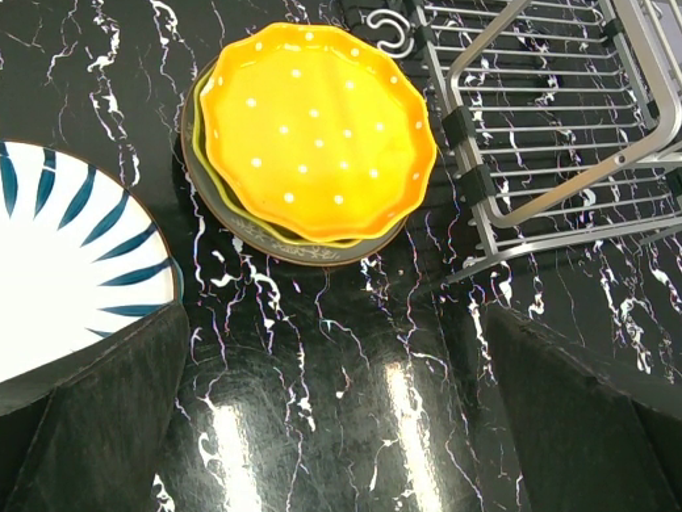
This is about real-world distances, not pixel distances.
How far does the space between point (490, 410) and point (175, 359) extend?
15.74 inches

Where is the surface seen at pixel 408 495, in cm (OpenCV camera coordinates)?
(5.5, 19.7, 41.9)

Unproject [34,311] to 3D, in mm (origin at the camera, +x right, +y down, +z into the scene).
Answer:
(-190, 35, 318)

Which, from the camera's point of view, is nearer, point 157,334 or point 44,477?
point 44,477

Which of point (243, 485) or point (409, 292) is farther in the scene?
point (409, 292)

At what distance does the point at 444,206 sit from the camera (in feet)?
1.698

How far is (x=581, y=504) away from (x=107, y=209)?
1.098 feet

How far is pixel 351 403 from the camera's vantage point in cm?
42.3

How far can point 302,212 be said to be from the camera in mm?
397

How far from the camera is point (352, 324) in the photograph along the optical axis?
443 millimetres

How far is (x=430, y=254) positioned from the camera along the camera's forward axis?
1.624ft

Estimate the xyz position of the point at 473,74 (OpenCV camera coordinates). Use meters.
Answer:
(0.154, -0.211, 0.588)

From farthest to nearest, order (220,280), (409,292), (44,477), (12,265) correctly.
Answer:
1. (409,292)
2. (220,280)
3. (12,265)
4. (44,477)

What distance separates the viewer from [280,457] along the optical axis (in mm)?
389

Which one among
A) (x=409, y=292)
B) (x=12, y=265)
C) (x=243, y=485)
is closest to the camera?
(x=12, y=265)

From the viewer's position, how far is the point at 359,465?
411 mm

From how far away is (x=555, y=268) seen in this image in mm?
553

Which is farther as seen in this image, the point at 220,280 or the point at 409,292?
the point at 409,292

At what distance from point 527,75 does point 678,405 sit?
627 mm

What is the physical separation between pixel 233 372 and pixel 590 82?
0.595 meters

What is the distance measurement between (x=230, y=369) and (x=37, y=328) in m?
0.135

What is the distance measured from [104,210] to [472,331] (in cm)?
33.5

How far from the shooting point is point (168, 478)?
1.170 ft
